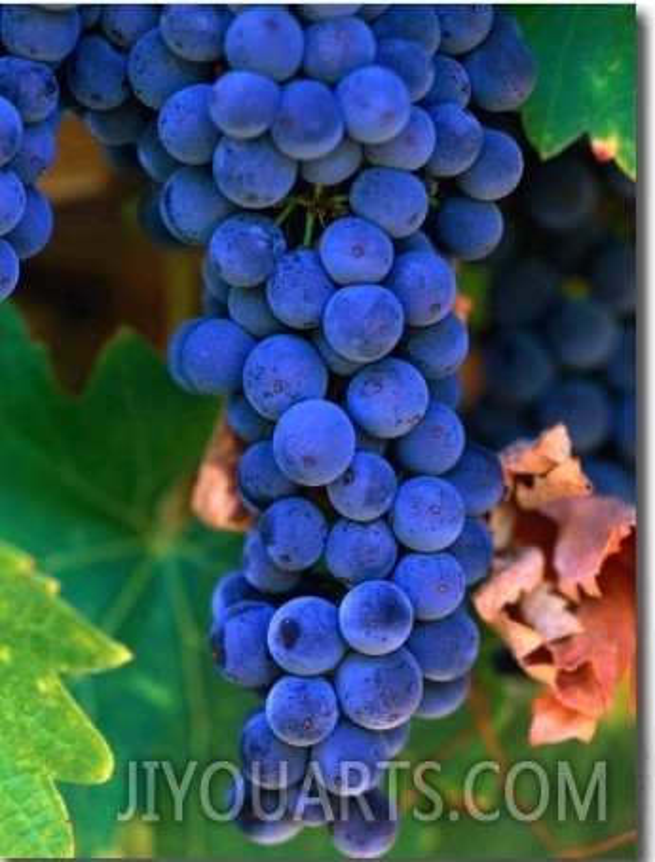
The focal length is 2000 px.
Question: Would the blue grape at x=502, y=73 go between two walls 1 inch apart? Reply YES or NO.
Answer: YES

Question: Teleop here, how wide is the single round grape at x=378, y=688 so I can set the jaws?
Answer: 0.5 inches

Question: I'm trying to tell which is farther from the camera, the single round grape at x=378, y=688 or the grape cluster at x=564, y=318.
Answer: The grape cluster

